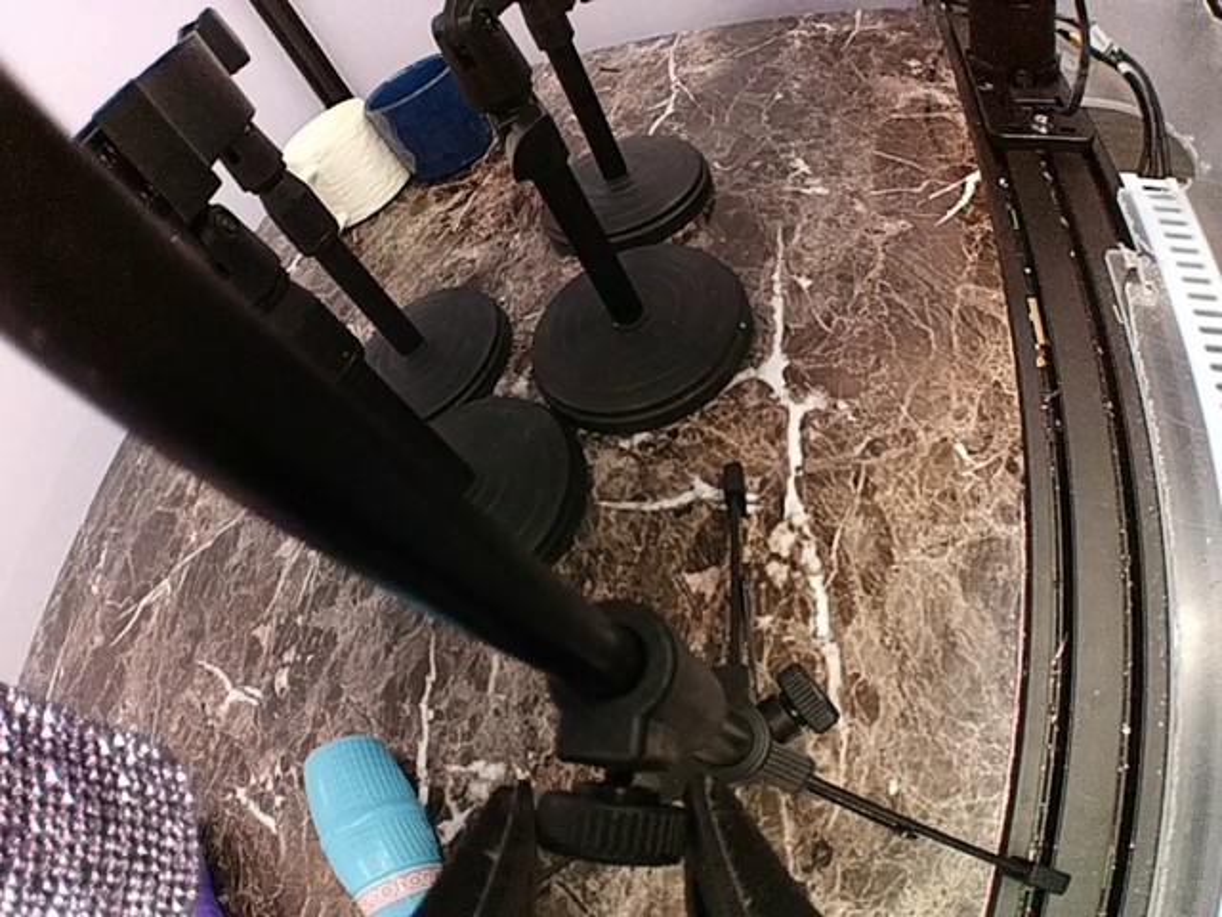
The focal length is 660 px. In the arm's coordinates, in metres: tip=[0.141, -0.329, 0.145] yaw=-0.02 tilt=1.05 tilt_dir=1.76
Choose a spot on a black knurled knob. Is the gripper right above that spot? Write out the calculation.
Black knurled knob: pixel (611, 828)
Where the gripper would land: (610, 808)
Gap right in the picture ≈ 0.006 m
Gap up in the picture ≈ -0.003 m
Picture right, in the arm's axes = (cos(yaw), sin(yaw)) = (cos(-0.02), sin(-0.02)) = (1.000, -0.020)
Picture up, in the arm's axes = (-sin(yaw), cos(yaw)) = (0.020, 1.000)
Move = gap right × picture right + gap up × picture up = 0.006 × (1.000, -0.020) + (-0.003) × (0.020, 1.000) = (0.006, -0.003) m
Goal = tip + move = (0.141, -0.329) + (0.006, -0.003) = (0.147, -0.332) m
Length of the move = √(0.006² + (-0.003)²) = 0.007 m
Lined up (within 0.02 m)? 0.007 < 0.02, so yes
